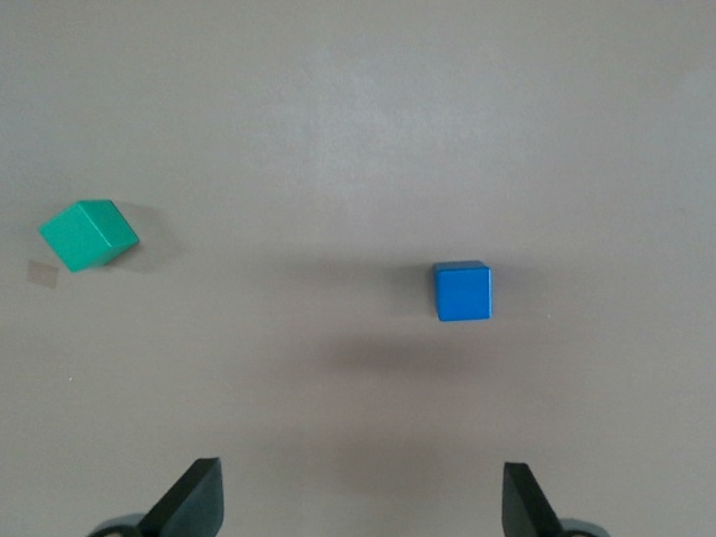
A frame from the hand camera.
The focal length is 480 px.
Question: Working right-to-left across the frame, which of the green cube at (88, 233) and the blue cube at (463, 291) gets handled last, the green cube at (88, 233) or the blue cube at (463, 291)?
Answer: the green cube

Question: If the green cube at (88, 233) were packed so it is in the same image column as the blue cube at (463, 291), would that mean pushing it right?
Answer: yes

